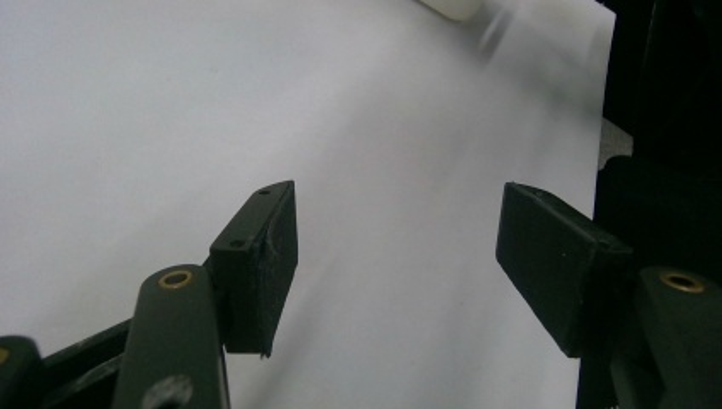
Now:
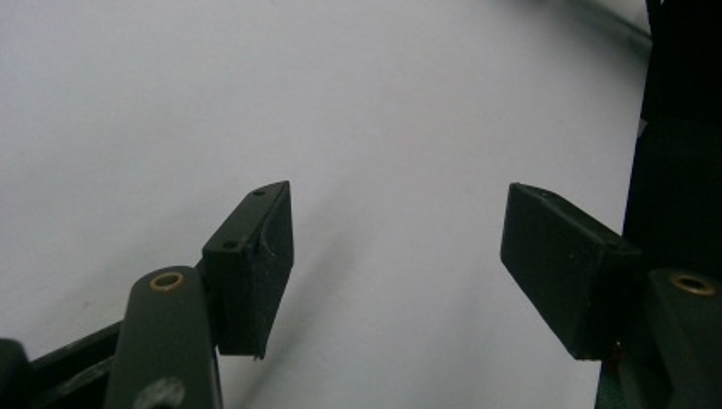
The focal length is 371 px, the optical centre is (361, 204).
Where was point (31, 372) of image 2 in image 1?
on the gripper
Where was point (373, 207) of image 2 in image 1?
[326, 295]
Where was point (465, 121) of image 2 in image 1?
[423, 180]
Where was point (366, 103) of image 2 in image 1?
[316, 172]
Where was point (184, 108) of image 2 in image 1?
[111, 204]
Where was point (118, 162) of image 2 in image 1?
[31, 283]
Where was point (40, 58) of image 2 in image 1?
out of view
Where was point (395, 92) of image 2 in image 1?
[348, 156]
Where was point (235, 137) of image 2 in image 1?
[170, 232]
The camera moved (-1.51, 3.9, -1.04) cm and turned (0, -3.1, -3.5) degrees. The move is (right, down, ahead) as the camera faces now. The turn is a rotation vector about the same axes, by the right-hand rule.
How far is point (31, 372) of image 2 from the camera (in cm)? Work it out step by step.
Match in image 1: it moves with the camera, so can't triangulate
Depth ≈ 5.5 cm
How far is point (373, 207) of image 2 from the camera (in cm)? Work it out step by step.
Match in image 1: (326, 295)
Lens distortion: small
Without the rotation = (326, 295) rotated by (0, 3.1, 3.5) degrees = (341, 293)
Shift in y = 293 − 207 = 86 px
Pixels from centre = 293 − 204 = 89 px
Depth = (focal length × move down − pixels from centre × move ahead) ÷ shift = (371 × 3.9 − 89 × (-1.04)) ÷ 86 = (1446.9 − (-92.56)) ÷ 86 = 1539.46 ÷ 86 = 17.9 cm
